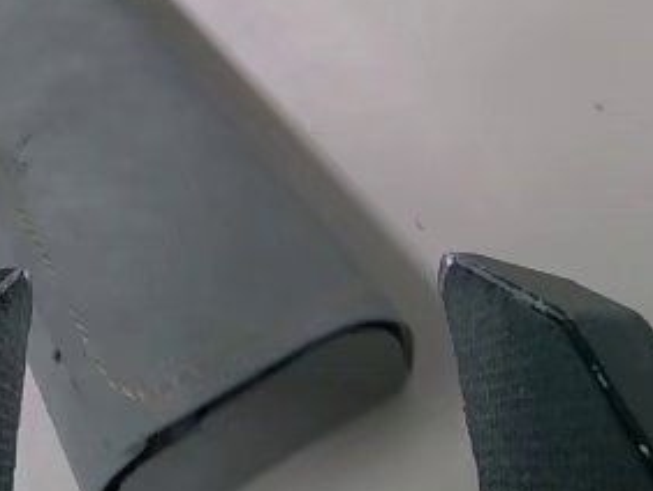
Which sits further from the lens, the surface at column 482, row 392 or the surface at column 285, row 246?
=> the surface at column 285, row 246
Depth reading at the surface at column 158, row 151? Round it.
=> around 0.19 metres
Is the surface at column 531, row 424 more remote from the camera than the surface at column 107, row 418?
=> no
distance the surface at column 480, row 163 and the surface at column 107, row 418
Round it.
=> around 0.10 metres
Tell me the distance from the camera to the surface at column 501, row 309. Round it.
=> around 0.10 metres
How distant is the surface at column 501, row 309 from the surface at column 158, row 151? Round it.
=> around 0.11 metres
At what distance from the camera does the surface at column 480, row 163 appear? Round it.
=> around 0.20 metres
